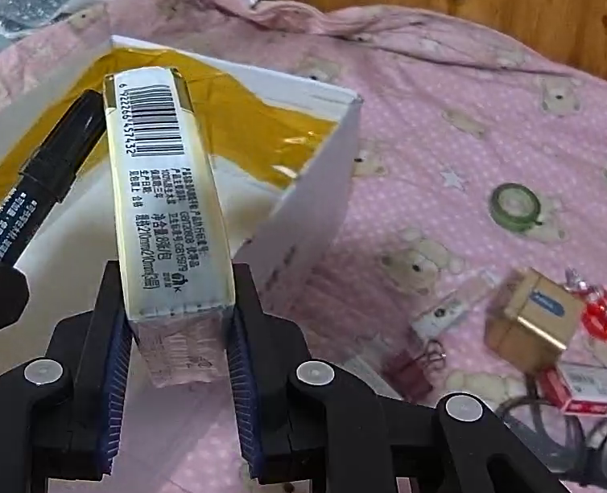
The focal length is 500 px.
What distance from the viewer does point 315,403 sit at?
0.269ft

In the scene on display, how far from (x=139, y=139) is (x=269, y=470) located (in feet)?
0.266

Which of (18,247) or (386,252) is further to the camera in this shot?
(386,252)

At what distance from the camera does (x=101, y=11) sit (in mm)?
568

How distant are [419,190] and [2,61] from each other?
1.737 ft

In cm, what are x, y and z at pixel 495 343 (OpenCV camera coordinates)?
(13.6, 7.1, 32.5)

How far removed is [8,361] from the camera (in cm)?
30.9

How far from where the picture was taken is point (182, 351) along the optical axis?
10.9 centimetres

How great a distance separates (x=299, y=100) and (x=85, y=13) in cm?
42.0

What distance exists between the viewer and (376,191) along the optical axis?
434mm

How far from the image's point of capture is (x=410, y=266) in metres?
0.380

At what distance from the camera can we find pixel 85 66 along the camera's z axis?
359 millimetres

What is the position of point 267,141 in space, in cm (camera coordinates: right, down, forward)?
(-2.8, -8.2, 38.5)

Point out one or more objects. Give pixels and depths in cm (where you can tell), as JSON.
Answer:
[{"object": "green tape roll", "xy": [514, 205], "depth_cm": 41.1}, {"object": "small gold box", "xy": [528, 320], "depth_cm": 29.6}, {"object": "red-and-white pack", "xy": [588, 383]}, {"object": "pen", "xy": [35, 194], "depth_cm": 12.1}, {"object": "pink bear-print bedspread", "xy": [542, 131], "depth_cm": 46.0}, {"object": "tissue pack", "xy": [166, 211], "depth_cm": 10.5}]

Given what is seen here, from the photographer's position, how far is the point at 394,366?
1.069 feet

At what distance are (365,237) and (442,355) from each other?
0.118m

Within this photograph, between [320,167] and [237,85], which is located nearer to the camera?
[320,167]
